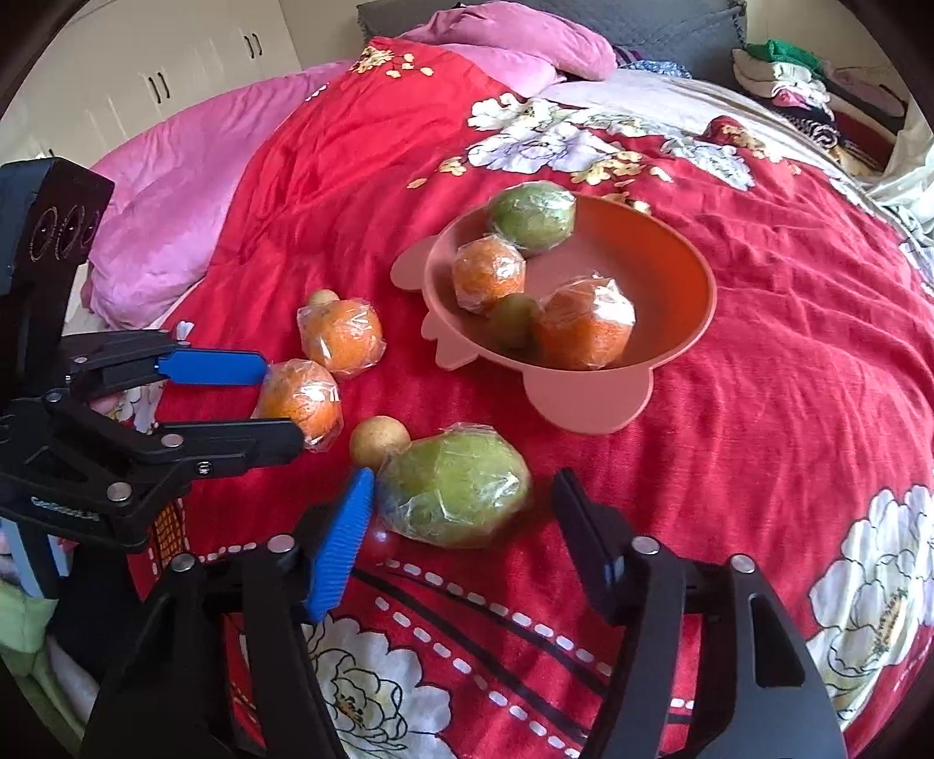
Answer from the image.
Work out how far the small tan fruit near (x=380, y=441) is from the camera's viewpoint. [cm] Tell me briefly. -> Approximately 13.4 cm.
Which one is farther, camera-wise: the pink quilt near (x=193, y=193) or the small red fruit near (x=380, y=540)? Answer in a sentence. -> The pink quilt is more distant.
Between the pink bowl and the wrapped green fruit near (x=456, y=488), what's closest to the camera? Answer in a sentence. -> The wrapped green fruit is closer.
